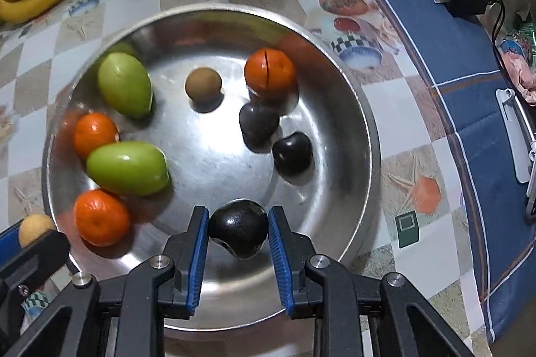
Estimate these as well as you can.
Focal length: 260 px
Moving the dark plum seen at (238, 233) over to the steel bowl seen at (359, 128) requires a horizontal shift in the frame to the right.
Along the image's vertical axis, the dark plum seen at (238, 233) is displaced from the steel bowl seen at (359, 128) in this direction: down.
